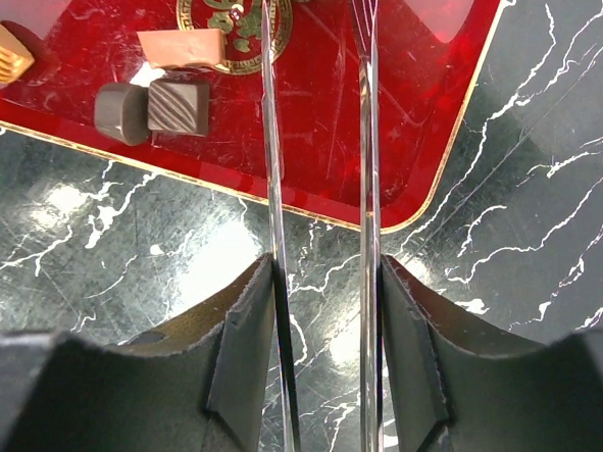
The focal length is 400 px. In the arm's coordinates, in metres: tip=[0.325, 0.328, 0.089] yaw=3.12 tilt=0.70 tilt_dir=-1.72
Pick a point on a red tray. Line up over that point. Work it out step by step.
Red tray: at (78, 13)
Where the gripper would land: (312, 221)
Error right in the picture ≈ -0.108 m
Error up in the picture ≈ 0.104 m
Picture right, in the arm's axes = (cos(yaw), sin(yaw)) = (cos(3.12), sin(3.12)) = (-1.000, 0.022)
Picture up, in the arm's axes = (-sin(yaw), cos(yaw)) = (-0.022, -1.000)
Move = error right × picture right + error up × picture up = -0.108 × (-1.000, 0.022) + 0.104 × (-0.022, -1.000) = (0.106, -0.106) m
Target = tip + move = (0.325, 0.328) + (0.106, -0.106) = (0.431, 0.222) m
Length of the move = √(0.106² + (-0.106)²) = 0.150 m
Lined up already (within 0.02 m)? 0.150 ≥ 0.02, so no
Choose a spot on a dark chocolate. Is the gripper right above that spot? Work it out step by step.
Dark chocolate: at (120, 102)
Where the gripper would land: (312, 221)
Error right in the picture ≈ -0.084 m
Error up in the picture ≈ 0.062 m
Picture right, in the arm's axes = (cos(yaw), sin(yaw)) = (cos(3.12), sin(3.12)) = (-1.000, 0.022)
Picture up, in the arm's axes = (-sin(yaw), cos(yaw)) = (-0.022, -1.000)
Move = error right × picture right + error up × picture up = -0.084 × (-1.000, 0.022) + 0.062 × (-0.022, -1.000) = (0.083, -0.064) m
Target = tip + move = (0.325, 0.328) + (0.083, -0.064) = (0.408, 0.264) m
Length of the move = √(0.083² + (-0.064)²) = 0.105 m
Lined up (within 0.02 m)? 0.105 ≥ 0.02, so no
